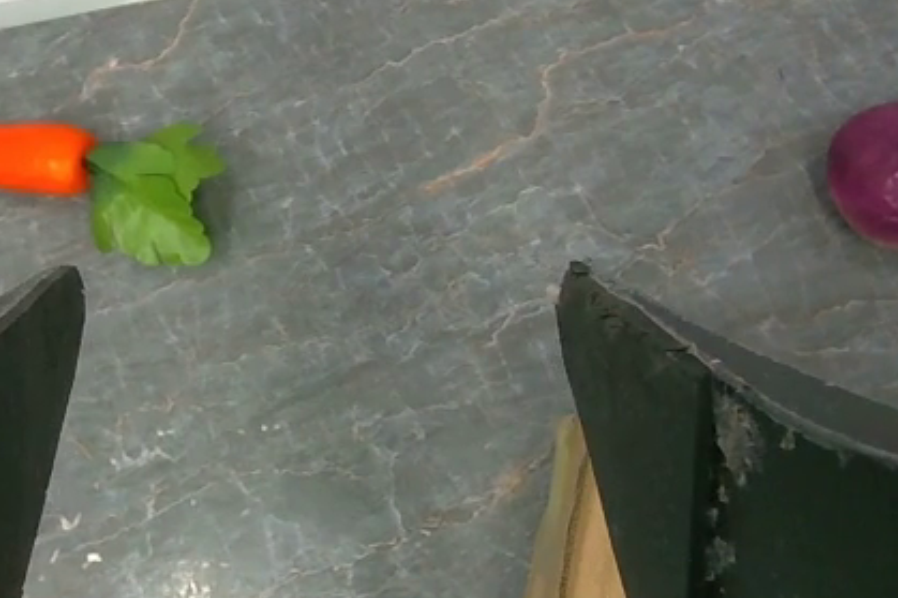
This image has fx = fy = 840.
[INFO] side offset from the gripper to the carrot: 185 mm to the left.
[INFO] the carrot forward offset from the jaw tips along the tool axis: 259 mm.
